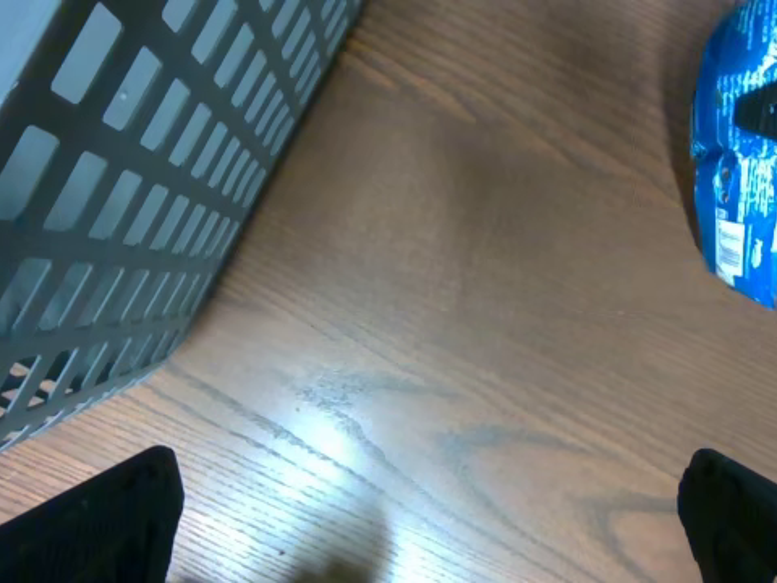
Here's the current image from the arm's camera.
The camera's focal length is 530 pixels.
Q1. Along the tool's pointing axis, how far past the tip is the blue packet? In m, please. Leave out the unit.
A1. 0.239

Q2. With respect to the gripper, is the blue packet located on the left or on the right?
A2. right

